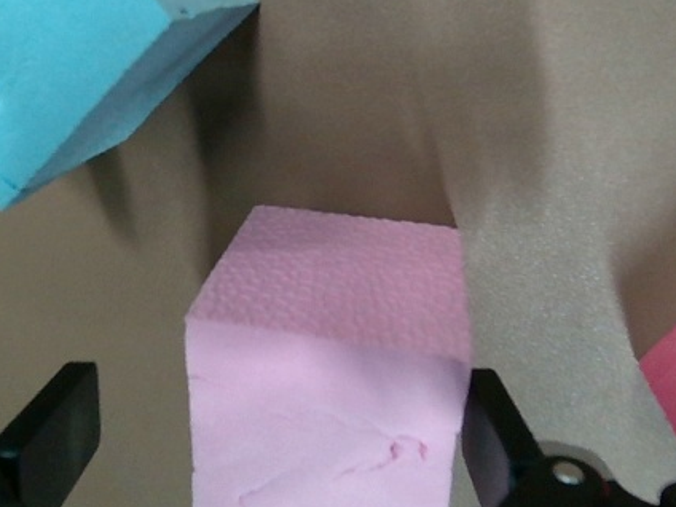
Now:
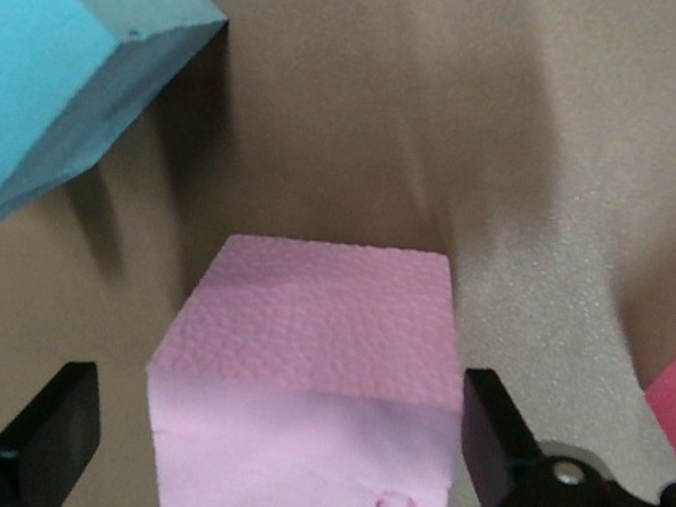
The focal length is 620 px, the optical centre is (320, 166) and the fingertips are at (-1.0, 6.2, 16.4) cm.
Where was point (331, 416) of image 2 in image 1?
[352, 366]
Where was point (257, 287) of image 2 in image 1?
[282, 252]
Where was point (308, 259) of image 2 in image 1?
[328, 228]
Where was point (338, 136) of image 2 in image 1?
[359, 114]
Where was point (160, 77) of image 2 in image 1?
[196, 55]
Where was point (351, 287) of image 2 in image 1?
[369, 254]
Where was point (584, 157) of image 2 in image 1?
[589, 139]
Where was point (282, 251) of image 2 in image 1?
[304, 221]
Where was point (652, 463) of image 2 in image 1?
[644, 428]
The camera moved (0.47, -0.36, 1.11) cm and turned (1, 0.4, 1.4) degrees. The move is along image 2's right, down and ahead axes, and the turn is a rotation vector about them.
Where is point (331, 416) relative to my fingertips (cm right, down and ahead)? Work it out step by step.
Match in image 1: (352, 366)
Lens distortion: small
Corrected for the turn = (352, 366) rotated by (-1, -0.4, -1.4) degrees = (353, 377)
Shift in y = 377 - 416 = -39 px
Pixels from centre = 377 - 166 = 211 px
Depth = (focal length * move down - pixels from centre * move ahead) / shift = (620 * (-0.36) - 211 * 1.11) / (-39) = (-223.2 - 234.21) / (-39) = -457.41 / (-39) = 11.7 cm
Right of the camera = (x - centre x) * depth / focal length = (331 - 320) * 11.7 / 620 = 0.2 cm
Down from the camera = (y - centre y) * depth / focal length = (416 - 166) * 11.7 / 620 = 4.7 cm
Offset = (right, down, depth) - fingertips = (0.2, 4.7, 11.7) - (-1.0, 6.2, 16.4) = (1.2, -1.5, -4.7) cm
Would the fingertips close on that exact spot? no
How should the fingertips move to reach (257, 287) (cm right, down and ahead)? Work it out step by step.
Match in image 1: (282, 252)
Lens distortion: small
Corrected for the turn = (282, 252) rotated by (-1, -0.4, -1.4) degrees = (280, 264)
Shift in x = 280 - 257 = 23 px
Pixels from centre = 280 - 320 = -40 px
Depth = (focal length * move right - pixels from centre * move ahead) / shift = (620 * 0.47 - (-40) * 1.11) / 23 = (291.4 - (-44.4)) / 23 = 335.8 / 23 = 14.6 cm
Right of the camera = (x - centre x) * depth / focal length = (257 - 320) * 14.6 / 620 = -1.5 cm
Down from the camera = (y - centre y) * depth / focal length = (287 - 166) * 14.6 / 620 = 2.8 cm
Offset = (right, down, depth) - fingertips = (-1.5, 2.8, 14.6) - (-1.0, 6.2, 16.4) = (-0.5, -3.4, -1.8) cm
Would the fingertips close on that exact spot? no
